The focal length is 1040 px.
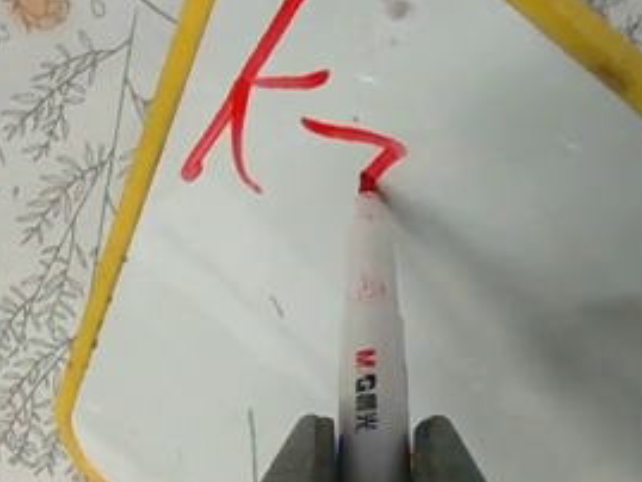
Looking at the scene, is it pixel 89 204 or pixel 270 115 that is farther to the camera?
pixel 89 204

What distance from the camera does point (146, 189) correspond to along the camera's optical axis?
0.23m

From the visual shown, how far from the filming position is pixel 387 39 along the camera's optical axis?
17.1 centimetres

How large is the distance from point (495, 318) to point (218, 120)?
0.07 meters

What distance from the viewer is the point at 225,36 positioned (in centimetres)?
19.6

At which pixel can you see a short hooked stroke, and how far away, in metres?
(394, 153), 0.182 metres

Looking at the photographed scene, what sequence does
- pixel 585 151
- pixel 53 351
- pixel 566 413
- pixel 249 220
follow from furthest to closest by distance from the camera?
pixel 53 351 > pixel 249 220 > pixel 566 413 > pixel 585 151

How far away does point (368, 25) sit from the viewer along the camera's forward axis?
0.17 metres

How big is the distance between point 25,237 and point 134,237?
0.12 m

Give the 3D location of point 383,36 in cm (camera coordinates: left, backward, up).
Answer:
(-1.0, -17.2, 3.3)

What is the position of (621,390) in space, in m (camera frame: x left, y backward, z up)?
(-0.052, -0.175, -0.026)

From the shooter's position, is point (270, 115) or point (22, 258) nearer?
point (270, 115)

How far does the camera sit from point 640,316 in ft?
0.54

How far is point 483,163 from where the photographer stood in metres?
0.17

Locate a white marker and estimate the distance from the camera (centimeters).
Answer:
(368, 328), 15.4 centimeters

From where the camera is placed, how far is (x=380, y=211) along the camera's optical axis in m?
0.18

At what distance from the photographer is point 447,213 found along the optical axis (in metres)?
0.18

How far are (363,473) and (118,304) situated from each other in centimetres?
14.1
